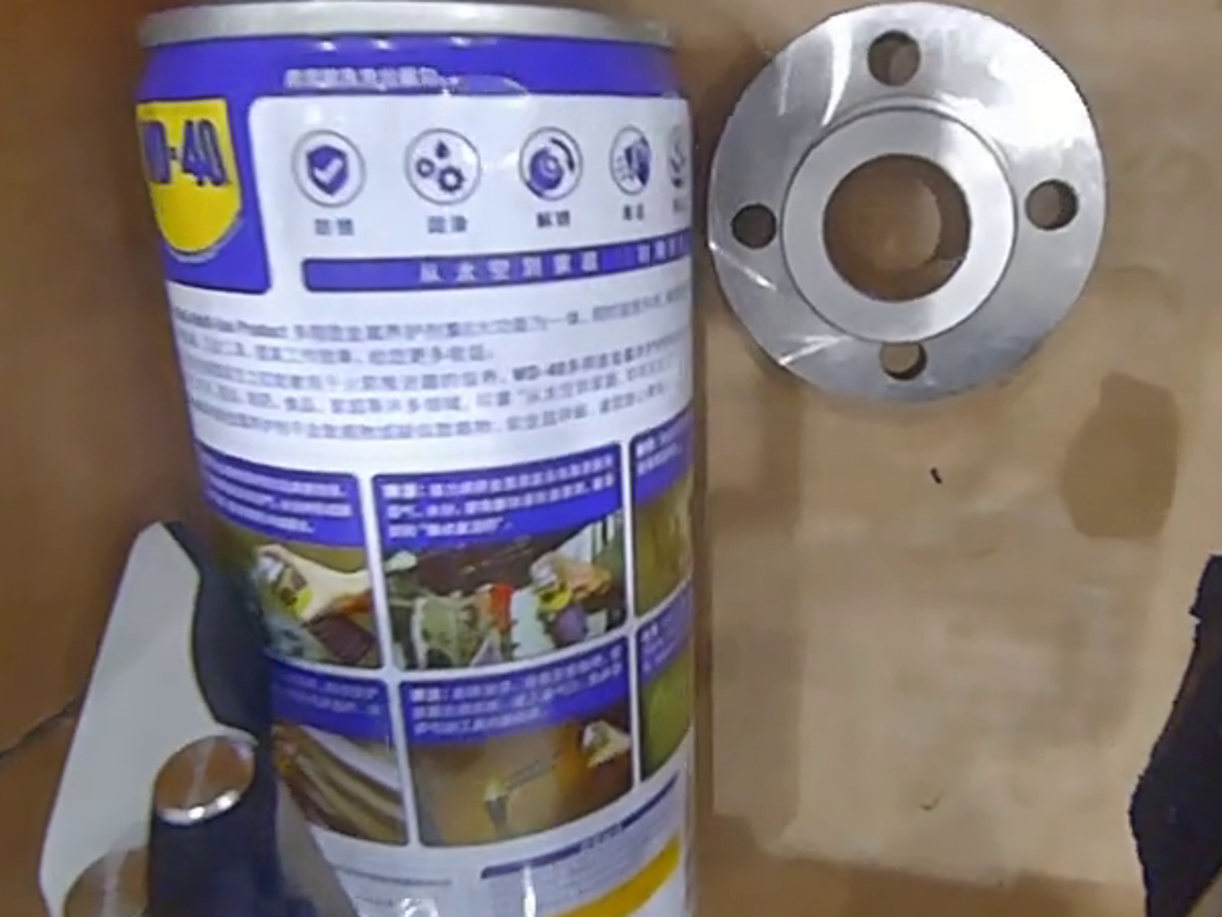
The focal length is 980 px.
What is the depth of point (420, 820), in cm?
11.9
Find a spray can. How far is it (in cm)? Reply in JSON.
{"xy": [414, 137], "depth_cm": 9.3}
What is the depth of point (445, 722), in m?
0.116
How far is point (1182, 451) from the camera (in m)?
0.146
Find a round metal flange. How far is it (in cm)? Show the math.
Location: (937, 92)
Opposite edges: (907, 1), (907, 400)
Apparent span = 400 - 1 = 399 px
True span ≈ 5.6 cm
Depth = focal length * true span / apparent span = 980 * 5.6 / 399 = 13.8 cm
